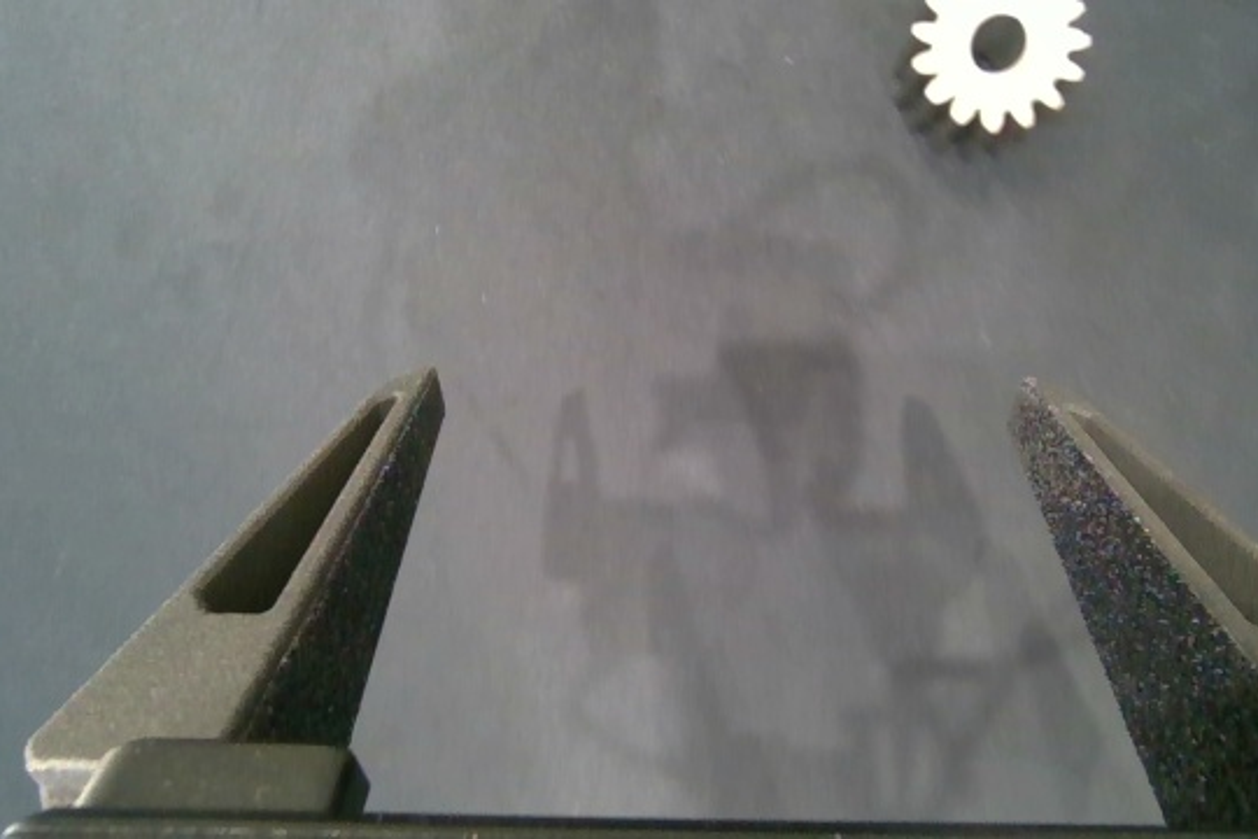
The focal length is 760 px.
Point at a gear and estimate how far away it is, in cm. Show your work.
Location: (993, 89)
Edges: (912, 67), (1077, 67)
Apparent span = 1077 − 912 = 165 px
Real span ≈ 4.1 cm
Distance from the camera = focal length × real span / apparent span = 760 × 4.1 / 165 = 18.9 cm
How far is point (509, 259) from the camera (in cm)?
23.0
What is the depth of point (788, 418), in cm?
22.7
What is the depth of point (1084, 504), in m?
0.104
